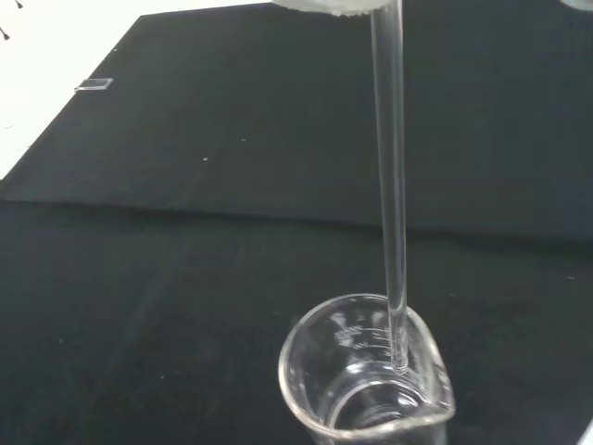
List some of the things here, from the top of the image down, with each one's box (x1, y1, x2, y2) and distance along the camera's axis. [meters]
- small clear plastic piece: [75, 78, 113, 91]; 0.666 m
- clear glass beaker: [279, 294, 455, 445]; 0.303 m

